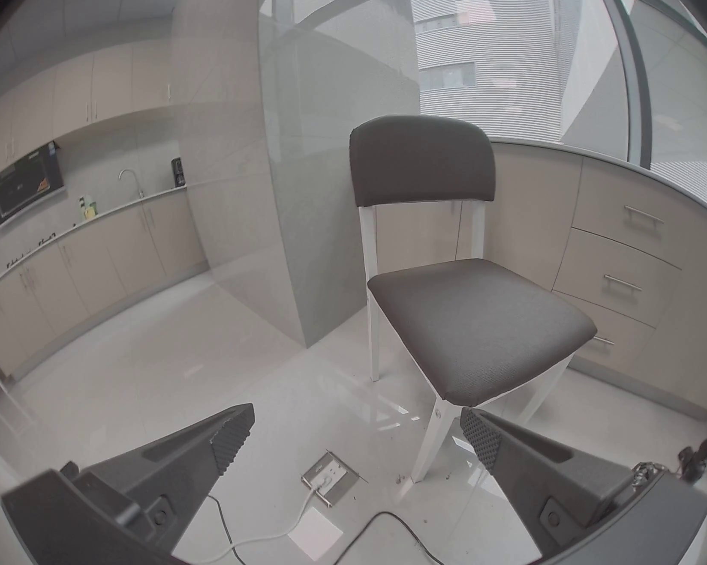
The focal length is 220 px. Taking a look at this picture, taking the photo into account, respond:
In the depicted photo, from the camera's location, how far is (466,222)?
74.6 cm

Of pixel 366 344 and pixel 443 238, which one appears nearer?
pixel 443 238

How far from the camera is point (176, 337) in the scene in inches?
40.80

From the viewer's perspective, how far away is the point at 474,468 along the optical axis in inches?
17.15

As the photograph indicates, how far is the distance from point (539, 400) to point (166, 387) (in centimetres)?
134.3

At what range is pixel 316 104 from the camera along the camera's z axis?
24.91 inches

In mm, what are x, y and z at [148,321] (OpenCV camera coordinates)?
(-1441, 247, 1186)

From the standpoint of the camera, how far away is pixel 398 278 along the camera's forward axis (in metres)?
0.497

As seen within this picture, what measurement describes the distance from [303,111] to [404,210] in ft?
1.734

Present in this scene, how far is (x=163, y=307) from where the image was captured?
134.8cm

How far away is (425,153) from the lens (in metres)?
0.446

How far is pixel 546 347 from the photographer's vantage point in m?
0.256

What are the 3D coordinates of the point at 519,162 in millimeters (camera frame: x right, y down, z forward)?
(513, -385, 546)

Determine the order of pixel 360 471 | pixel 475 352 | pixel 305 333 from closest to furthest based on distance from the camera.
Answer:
pixel 475 352 → pixel 360 471 → pixel 305 333

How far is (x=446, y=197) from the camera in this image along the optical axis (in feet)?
1.662

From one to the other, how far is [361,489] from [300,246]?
76.9 cm

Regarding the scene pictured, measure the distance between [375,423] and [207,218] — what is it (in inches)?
54.82

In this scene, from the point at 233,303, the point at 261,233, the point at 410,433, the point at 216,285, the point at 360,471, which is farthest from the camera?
the point at 216,285

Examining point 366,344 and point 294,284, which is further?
point 366,344

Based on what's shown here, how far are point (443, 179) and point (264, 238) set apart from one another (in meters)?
0.619

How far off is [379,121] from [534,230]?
1.926 ft

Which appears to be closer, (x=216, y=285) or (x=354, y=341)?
(x=354, y=341)

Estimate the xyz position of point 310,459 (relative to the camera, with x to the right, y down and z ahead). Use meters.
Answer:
(-0.123, 0.498, 0.507)
